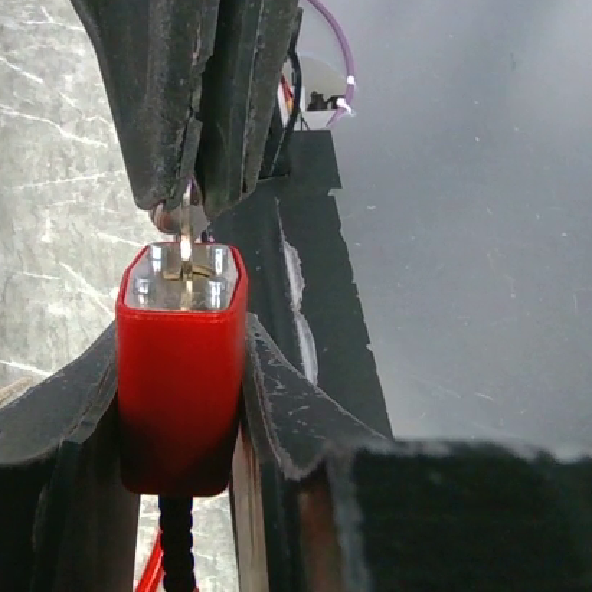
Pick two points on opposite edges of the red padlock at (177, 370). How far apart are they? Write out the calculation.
True size ≈ 1.8 cm
Edges: (118, 370), (242, 370)
Size in the image = 242 - 118 = 124 px
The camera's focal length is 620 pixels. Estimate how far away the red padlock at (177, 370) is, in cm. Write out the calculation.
Depth = focal length × true size / size in the image = 620 × 1.8 / 124 = 9.0 cm
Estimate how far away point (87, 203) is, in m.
0.546
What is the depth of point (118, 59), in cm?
8.7
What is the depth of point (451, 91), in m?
0.615
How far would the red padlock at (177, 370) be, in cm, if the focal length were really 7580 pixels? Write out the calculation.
Depth = focal length × true size / size in the image = 7580 × 1.8 / 124 = 110.0 cm
